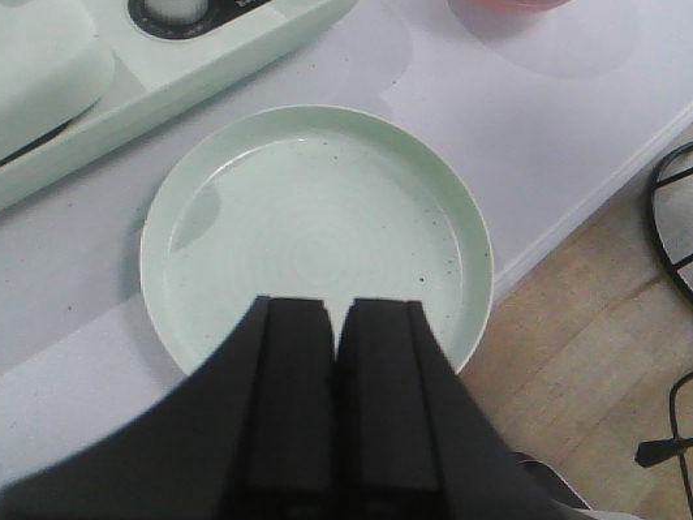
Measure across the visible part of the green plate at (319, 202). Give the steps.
Actual span ≈ 18.5 cm
Edges: (142, 240), (487, 236)
Span in the image = sqrt((487 - 142)^2 + (240 - 236)^2) = 345 px
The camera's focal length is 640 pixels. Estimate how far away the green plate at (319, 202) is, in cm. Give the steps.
Depth = focal length * actual span / span in the image = 640 * 18.5 / 345 = 34.3 cm
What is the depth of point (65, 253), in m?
0.34
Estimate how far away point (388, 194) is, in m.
0.38
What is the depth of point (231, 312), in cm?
33.1
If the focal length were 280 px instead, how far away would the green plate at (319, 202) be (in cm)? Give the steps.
Depth = focal length * actual span / span in the image = 280 * 18.5 / 345 = 15.0 cm
